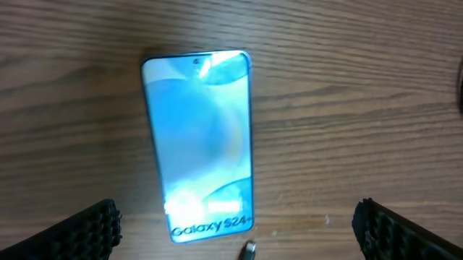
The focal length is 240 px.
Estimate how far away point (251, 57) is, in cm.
17.5
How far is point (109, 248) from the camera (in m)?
0.09
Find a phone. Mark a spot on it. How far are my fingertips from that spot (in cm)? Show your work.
Where the fingertips would meet: pixel (229, 213), depth ~ 9.5 cm
Phone: pixel (197, 83), depth ~ 16.3 cm
Ahead = object depth - fingertip depth = 16.3 - 9.5 = 6.8 cm
Right of the fingertips ~ -2.3 cm
Down from the fingertips ~ -6.6 cm
Total distance = sqrt(ahead**2 + right**2 + down**2) = sqrt(6.8**2 + (-2.3)**2 + (-6.6)**2) = 9.8 cm
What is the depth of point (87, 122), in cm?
16.6
